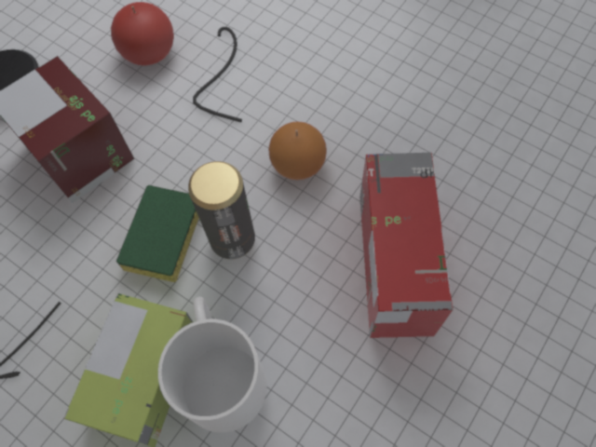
nearer item, the mug seen at x=212, y=373 vs the spot at x=160, y=374 = spot at x=160, y=374
the mug seen at x=212, y=373 ↔ the can seen at x=223, y=209 distance (cm) = 18
distance camera to the box seen at x=64, y=128 (cm) = 64
camera-to-can seen at x=223, y=209 distance (cm) = 55
distance from camera to the spot at x=208, y=280 (cm) = 66
camera range to the spot at x=408, y=350 (cm) = 62
viewer distance to the spot at x=368, y=182 (cm) = 60
